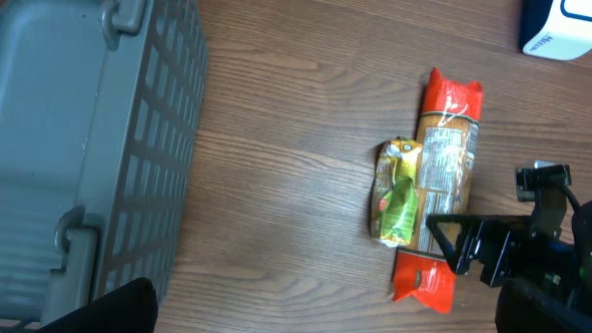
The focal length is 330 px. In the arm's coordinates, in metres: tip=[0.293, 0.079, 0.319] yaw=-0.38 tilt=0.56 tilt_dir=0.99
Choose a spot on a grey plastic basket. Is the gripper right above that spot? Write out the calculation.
Grey plastic basket: pixel (103, 76)
Going straight down, the gripper lands at: (289, 231)
Error right in the image ~ -0.109 m
Error up in the image ~ 0.095 m
Image right, in the arm's axes = (cos(yaw), sin(yaw)) = (cos(-0.38), sin(-0.38)) = (0.929, -0.371)
Image up, in the arm's axes = (-sin(yaw), cos(yaw)) = (0.371, 0.929)
Move = error right * image right + error up * image up = -0.109 * (0.929, -0.371) + 0.095 * (0.371, 0.929) = (-0.066, 0.129) m
New position = tip + move = (0.293, 0.079) + (-0.066, 0.129) = (0.227, 0.208) m
Distance to move = sqrt((-0.066)**2 + 0.129**2) = 0.145 m
Lined up (within 0.02 m)? 0.145 >= 0.02, so no
